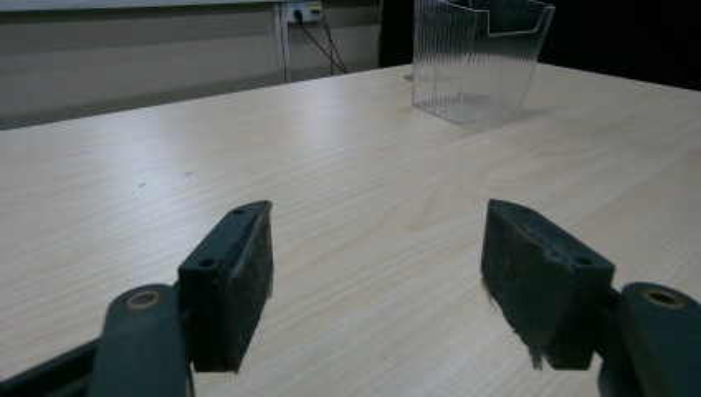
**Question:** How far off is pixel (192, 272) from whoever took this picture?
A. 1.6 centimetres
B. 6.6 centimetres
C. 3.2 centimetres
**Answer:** B. 6.6 centimetres

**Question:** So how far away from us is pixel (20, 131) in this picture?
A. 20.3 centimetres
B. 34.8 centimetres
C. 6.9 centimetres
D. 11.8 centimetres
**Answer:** B. 34.8 centimetres

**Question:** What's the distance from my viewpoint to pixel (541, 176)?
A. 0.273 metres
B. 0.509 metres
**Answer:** A. 0.273 metres

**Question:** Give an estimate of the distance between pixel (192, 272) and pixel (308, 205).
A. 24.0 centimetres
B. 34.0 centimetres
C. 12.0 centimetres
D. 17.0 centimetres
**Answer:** D. 17.0 centimetres

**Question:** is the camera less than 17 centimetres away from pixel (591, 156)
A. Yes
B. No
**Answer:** B. No

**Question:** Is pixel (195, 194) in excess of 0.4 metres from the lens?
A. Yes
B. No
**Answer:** B. No

